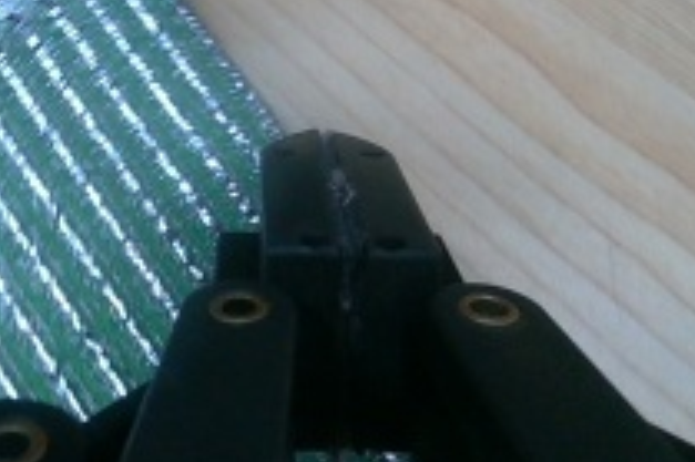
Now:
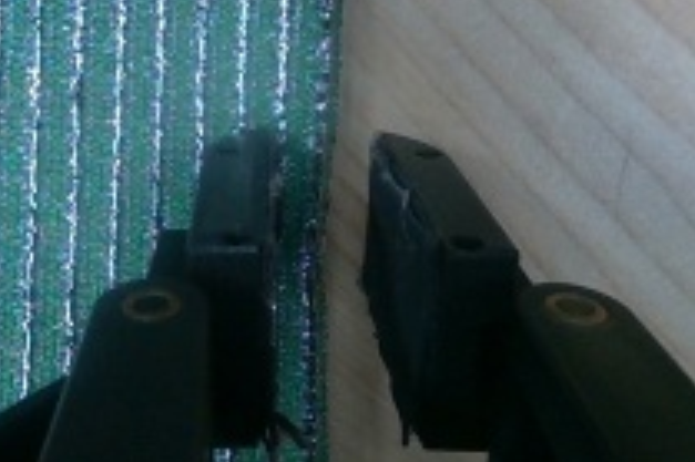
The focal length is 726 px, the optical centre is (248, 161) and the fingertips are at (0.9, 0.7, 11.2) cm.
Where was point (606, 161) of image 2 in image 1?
[593, 249]
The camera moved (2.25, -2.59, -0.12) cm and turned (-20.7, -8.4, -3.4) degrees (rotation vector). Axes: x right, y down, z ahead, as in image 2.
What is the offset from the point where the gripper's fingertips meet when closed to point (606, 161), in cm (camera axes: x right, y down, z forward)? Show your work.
In image 1: (593, 249)
Lens distortion: small
With the camera's turn undone = (593, 249) rotated by (20.7, 8.4, 3.4) degrees = (744, 5)
Shift in y = 5 - 161 = -156 px
Pixels from centre = 5 - 161 = -156 px
Depth = (focal length · move down - pixels from centre · move ahead) / shift = (726 · (-2.59) - (-156) · (-0.12)) / (-156) = (-1880.34 - 18.72) / (-156) = -1899.06 / (-156) = 12.2 cm
Right of the camera = (x - centre x) · depth / focal length = (606 - 248) · 12.2 / 726 = 6.0 cm
Down from the camera = (y - centre y) · depth / focal length = (161 - 161) · 12.2 / 726 = 0.0 cm
Offset = (right, down, depth) - fingertips = (6.0, 0.0, 12.2) - (0.9, 0.7, 11.2) = (5.1, -0.7, 1.0) cm
Would the fingertips close on that exact spot? no
